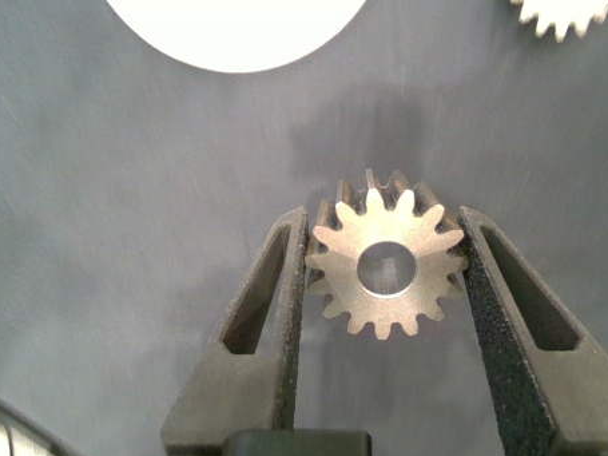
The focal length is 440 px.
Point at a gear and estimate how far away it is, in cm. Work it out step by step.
Location: (393, 218)
Endpoints: (311, 244), (465, 266)
Size in the image = √((465 − 311)² + (266 − 244)²) = 156 px
Actual size ≈ 3.9 cm
Distance = focal length × actual size ÷ size in the image = 440 × 3.9 ÷ 156 = 11.0 cm
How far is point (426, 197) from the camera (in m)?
0.108
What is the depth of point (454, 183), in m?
0.202
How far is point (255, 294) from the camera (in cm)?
8.9
